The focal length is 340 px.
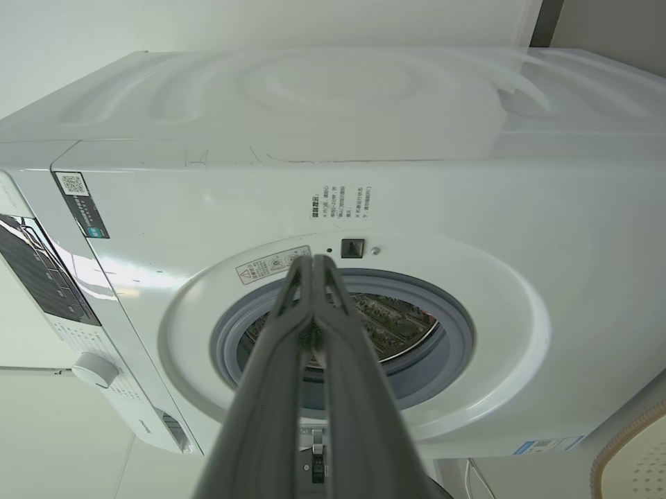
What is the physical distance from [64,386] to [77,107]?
1482mm

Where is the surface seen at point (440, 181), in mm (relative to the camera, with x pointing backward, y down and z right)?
(-272, -54, 83)

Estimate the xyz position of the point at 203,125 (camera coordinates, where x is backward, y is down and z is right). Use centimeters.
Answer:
(-31.2, -11.8, -12.2)

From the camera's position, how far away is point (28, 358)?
129.5 centimetres

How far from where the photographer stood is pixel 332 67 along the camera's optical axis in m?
0.525

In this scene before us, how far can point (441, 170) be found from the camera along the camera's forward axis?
0.266 metres

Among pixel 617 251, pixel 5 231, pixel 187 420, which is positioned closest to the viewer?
pixel 5 231

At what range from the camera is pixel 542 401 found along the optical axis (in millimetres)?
523

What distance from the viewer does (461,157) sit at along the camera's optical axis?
10.47 inches

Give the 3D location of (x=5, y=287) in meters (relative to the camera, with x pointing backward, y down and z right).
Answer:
(-1.025, 0.125, -1.075)

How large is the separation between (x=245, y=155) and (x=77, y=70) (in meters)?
0.713

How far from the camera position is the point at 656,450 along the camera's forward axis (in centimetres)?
42.6

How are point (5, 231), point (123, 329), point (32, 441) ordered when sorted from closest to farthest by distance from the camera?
1. point (5, 231)
2. point (123, 329)
3. point (32, 441)

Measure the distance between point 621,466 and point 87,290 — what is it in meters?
0.681

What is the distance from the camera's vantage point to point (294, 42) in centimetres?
70.4

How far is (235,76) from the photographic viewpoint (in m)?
0.465

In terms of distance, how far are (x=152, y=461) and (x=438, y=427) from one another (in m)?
1.065

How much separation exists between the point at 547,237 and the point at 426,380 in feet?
0.979

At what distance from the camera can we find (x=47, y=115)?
0.324m

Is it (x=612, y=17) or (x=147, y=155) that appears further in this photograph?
(x=612, y=17)

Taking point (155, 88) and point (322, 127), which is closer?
point (322, 127)

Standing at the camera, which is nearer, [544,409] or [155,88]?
[155,88]

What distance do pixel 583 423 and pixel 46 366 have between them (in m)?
1.804
